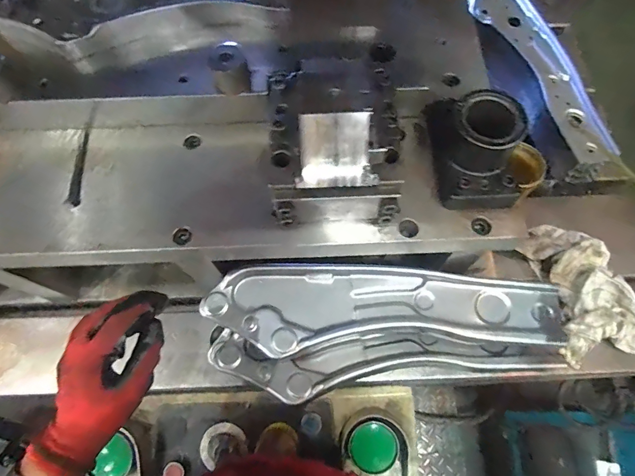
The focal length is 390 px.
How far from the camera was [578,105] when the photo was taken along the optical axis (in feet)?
2.151

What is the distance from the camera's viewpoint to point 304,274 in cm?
50.7

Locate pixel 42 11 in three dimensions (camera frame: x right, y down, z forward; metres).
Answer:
(-0.303, -0.249, 0.432)

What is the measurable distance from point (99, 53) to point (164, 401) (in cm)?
46.5

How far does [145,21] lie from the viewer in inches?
17.12

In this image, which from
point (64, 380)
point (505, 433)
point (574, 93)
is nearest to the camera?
point (64, 380)

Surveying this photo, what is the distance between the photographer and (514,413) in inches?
52.76

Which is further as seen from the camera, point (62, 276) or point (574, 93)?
point (574, 93)

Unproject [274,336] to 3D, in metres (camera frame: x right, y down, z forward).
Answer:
(-0.052, 0.118, 0.471)

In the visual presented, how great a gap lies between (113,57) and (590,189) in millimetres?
750

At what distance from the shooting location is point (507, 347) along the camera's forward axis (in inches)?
19.82

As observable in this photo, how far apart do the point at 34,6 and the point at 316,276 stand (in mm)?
453

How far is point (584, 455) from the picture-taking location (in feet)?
3.999

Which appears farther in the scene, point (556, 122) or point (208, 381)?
point (556, 122)

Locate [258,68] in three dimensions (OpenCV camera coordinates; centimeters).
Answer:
(-6.7, -19.2, 44.4)

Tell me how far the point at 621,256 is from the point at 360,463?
1.763ft

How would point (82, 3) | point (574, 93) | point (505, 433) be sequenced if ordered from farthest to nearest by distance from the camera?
point (505, 433)
point (574, 93)
point (82, 3)

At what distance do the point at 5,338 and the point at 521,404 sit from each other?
1436mm

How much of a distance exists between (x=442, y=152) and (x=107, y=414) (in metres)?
0.419

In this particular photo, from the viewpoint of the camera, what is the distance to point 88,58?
44.9 cm

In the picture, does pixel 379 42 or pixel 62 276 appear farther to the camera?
pixel 62 276

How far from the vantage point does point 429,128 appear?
0.449 meters

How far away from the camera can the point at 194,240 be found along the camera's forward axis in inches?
17.80
